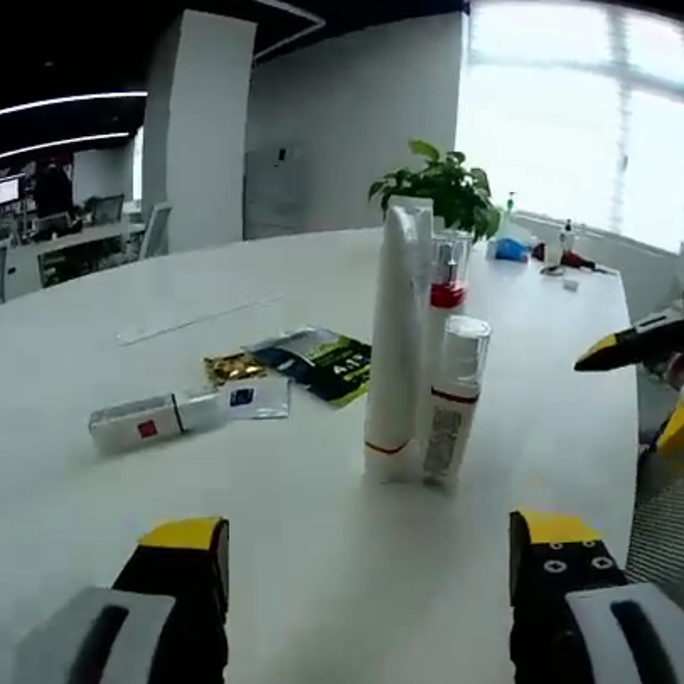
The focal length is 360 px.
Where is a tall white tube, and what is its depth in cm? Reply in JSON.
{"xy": [391, 459], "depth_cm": 23.2}
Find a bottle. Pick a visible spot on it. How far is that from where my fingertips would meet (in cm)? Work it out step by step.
Where the fingertips would meet: at (363, 490), depth ≈ 12.4 cm
Bottle: at (455, 379), depth ≈ 19.7 cm
Ahead = object depth - fingertip depth = 19.7 - 12.4 = 7.3 cm
Right of the fingertips ≈ 5.1 cm
Down from the fingertips ≈ -3.5 cm
Straight-line distance = √(ahead² + right² + down²) = √(7.3² + 5.1² + (-3.5)²) = 9.6 cm
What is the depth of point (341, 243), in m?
1.147
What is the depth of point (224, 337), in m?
0.440
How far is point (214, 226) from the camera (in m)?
2.703
